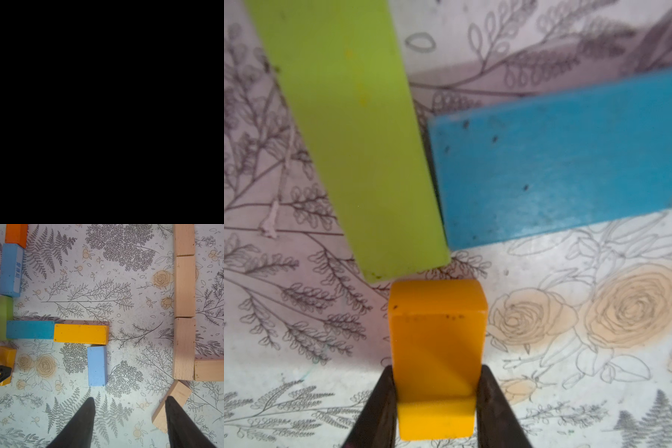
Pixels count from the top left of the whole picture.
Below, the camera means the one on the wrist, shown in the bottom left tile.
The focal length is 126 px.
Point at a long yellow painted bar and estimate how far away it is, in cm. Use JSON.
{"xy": [81, 334], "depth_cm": 21.1}
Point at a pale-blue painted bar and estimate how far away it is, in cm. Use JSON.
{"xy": [97, 365], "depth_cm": 20.7}
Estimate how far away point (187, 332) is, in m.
0.195
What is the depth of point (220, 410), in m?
0.201
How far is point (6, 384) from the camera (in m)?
0.234
